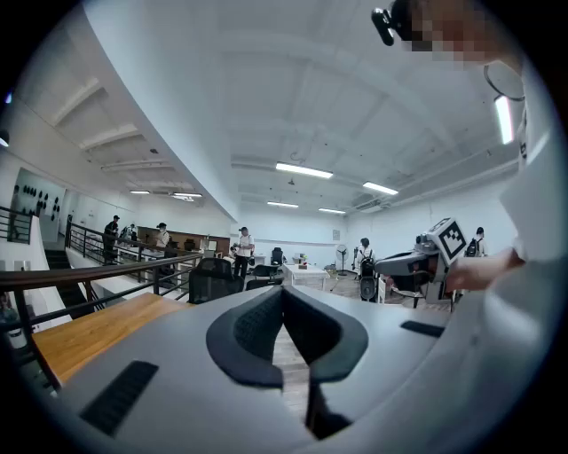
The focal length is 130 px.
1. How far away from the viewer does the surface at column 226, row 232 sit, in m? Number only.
5.84
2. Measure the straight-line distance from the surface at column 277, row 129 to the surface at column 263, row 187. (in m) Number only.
2.90
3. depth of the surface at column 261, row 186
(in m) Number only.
5.16
